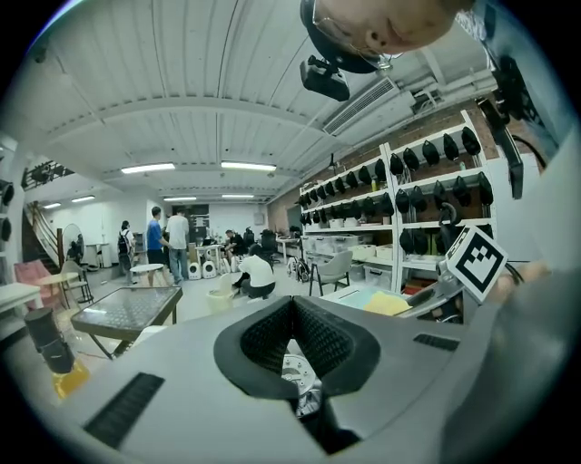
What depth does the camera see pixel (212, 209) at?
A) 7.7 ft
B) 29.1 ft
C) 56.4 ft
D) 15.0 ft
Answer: D) 15.0 ft
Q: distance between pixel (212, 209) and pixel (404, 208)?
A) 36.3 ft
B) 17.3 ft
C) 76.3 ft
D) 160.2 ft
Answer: B) 17.3 ft
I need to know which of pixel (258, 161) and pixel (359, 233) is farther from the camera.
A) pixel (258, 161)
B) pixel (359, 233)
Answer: A) pixel (258, 161)
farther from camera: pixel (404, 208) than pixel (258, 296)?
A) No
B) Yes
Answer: A) No
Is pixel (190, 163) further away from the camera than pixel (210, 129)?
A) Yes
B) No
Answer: A) Yes
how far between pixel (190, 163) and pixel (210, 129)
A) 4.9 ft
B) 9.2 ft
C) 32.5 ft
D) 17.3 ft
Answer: A) 4.9 ft
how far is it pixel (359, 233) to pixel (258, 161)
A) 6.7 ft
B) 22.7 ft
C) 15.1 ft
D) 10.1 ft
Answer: D) 10.1 ft
